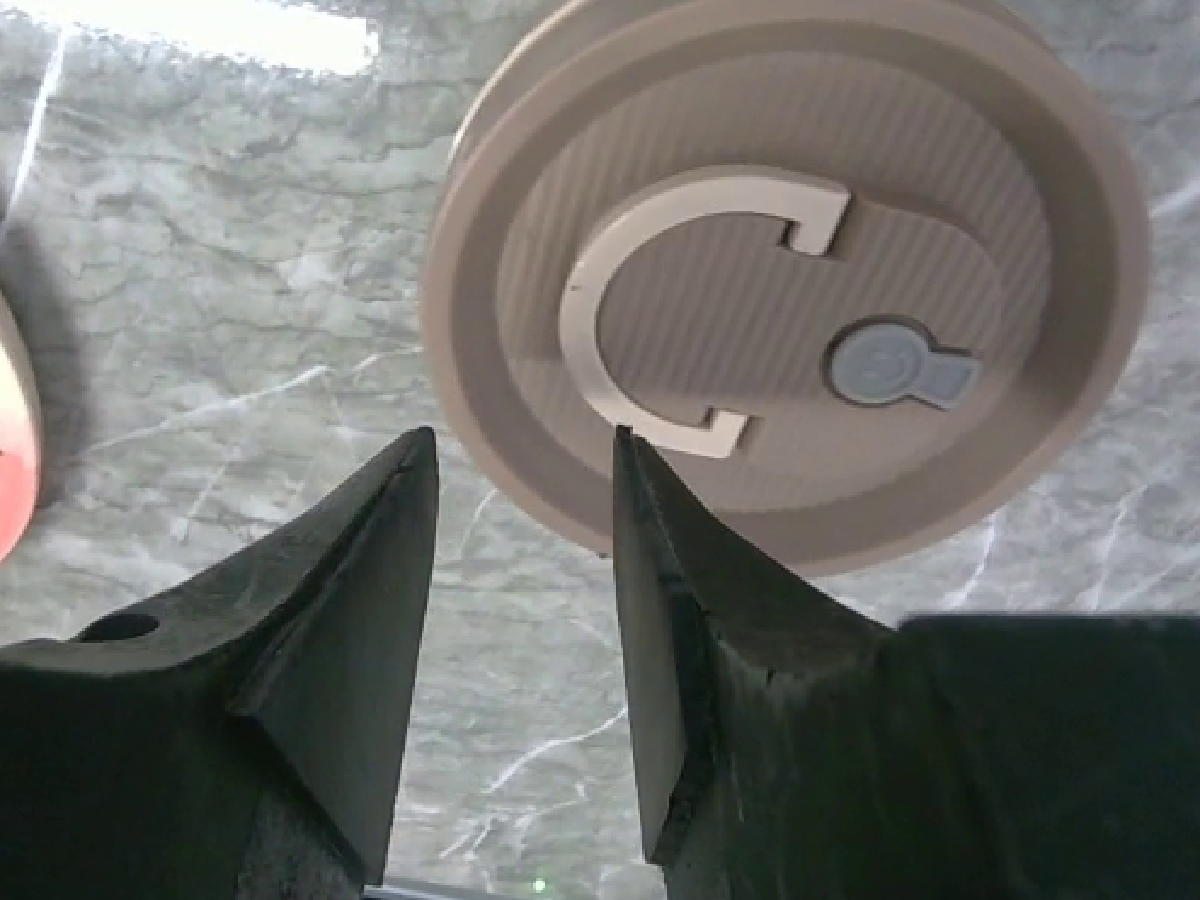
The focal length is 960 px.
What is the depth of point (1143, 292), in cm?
14.4
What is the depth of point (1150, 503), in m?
0.250
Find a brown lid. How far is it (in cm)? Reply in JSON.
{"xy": [791, 217], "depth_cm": 14.2}
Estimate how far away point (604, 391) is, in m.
0.163
